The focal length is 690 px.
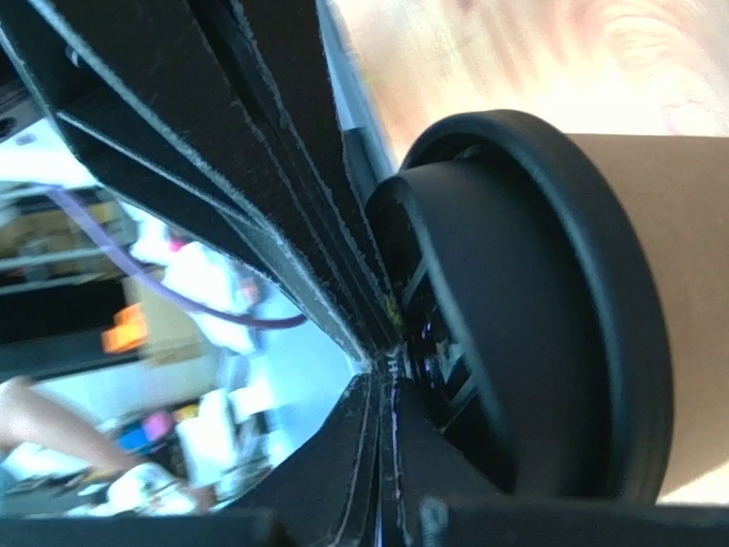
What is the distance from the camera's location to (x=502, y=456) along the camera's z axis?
0.106 m

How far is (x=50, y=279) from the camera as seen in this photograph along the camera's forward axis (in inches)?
178.49

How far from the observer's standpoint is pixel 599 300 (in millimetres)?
101

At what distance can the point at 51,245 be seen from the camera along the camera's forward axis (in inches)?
176.60

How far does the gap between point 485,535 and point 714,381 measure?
9.1 centimetres

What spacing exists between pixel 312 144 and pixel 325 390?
49.1 centimetres

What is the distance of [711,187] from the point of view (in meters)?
0.121

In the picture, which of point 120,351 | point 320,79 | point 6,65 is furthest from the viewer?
point 120,351

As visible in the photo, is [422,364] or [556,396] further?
[422,364]

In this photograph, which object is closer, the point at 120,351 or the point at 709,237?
the point at 709,237

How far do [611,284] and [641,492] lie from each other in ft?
0.109

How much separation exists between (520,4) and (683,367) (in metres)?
0.192

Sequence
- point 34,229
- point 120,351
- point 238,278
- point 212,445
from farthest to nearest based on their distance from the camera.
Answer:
point 34,229
point 120,351
point 212,445
point 238,278

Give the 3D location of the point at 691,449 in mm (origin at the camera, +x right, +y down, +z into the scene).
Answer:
(54, 29, 109)

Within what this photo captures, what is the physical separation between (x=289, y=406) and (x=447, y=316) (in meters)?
0.651

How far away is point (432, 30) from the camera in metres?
0.325

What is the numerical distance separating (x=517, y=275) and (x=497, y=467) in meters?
0.031

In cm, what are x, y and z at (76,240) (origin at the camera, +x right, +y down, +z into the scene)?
(-185.7, -20.8, 449.1)

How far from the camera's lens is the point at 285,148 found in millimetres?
121

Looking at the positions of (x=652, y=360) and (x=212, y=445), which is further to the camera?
(x=212, y=445)

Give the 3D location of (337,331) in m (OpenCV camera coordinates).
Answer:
(-0.006, 0.012, 0.145)

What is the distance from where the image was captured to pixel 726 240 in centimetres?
11.4

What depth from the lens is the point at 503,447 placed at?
0.344 ft
